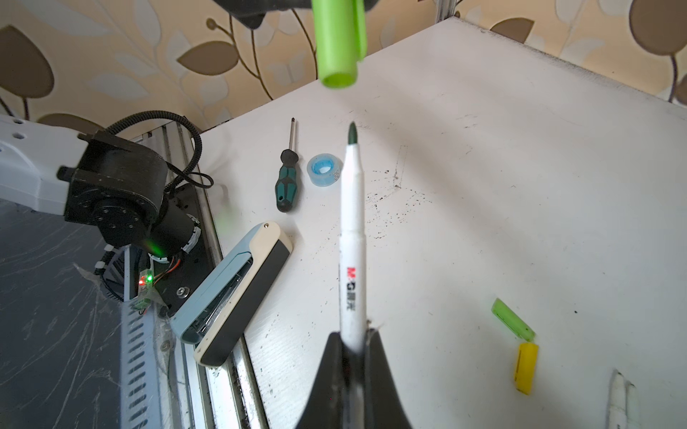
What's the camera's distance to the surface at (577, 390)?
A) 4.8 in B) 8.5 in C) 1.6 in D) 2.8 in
B
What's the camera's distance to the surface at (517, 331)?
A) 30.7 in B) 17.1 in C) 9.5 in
C
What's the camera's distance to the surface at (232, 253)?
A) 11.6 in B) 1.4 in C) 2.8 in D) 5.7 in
A
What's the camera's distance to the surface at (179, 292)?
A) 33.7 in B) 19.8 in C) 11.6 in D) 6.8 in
C
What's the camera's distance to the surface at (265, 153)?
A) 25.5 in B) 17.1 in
B
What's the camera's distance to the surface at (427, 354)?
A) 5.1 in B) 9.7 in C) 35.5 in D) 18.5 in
B
